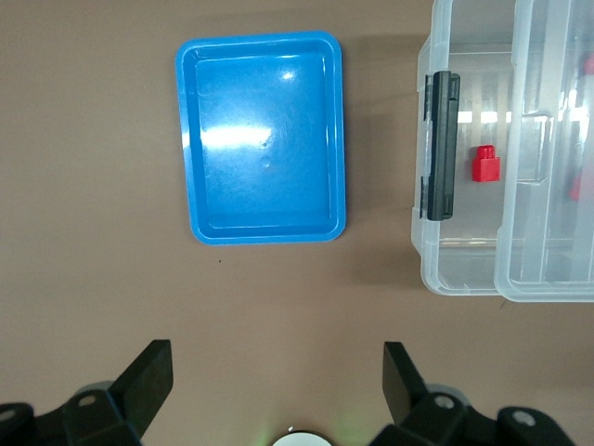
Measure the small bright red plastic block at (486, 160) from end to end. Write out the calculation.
Actual size ~ 5.8 cm
Opposite edges: (486, 145), (486, 181)
Size in pixels = 181 - 145 = 36 px
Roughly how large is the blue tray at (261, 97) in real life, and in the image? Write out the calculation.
Actual size ~ 32.5 cm
Opposite edges: (257, 37), (267, 242)
Size in pixels = sqrt((267 - 257)**2 + (242 - 37)**2) = 205 px
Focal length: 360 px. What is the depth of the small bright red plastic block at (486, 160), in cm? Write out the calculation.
Depth = focal length * actual size / size in pixels = 360 * 5.8 / 36 = 58.0 cm
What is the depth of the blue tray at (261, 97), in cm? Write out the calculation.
Depth = focal length * actual size / size in pixels = 360 * 32.5 / 205 = 57.1 cm
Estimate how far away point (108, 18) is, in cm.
58.2
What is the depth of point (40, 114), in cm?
61.3
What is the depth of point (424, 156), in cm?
45.5
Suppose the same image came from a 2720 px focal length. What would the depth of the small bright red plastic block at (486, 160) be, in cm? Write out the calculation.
Depth = focal length * actual size / size in pixels = 2720 * 5.8 / 36 = 438.2 cm
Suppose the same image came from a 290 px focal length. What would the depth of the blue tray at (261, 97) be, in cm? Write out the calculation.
Depth = focal length * actual size / size in pixels = 290 * 32.5 / 205 = 46.0 cm
